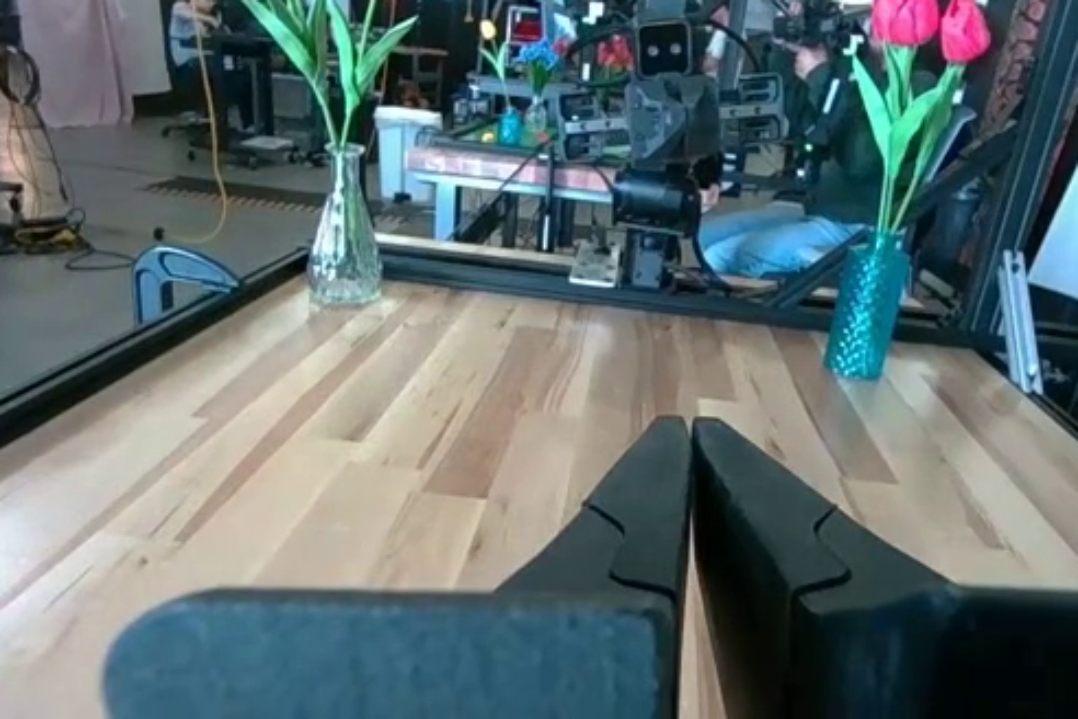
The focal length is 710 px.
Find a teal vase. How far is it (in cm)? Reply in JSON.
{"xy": [879, 261], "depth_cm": 62.3}
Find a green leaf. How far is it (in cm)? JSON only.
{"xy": [388, 42], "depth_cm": 57.7}
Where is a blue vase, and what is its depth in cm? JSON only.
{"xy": [509, 123], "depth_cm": 207.2}
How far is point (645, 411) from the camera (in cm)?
53.9
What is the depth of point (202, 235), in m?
3.68
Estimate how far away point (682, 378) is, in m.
0.61
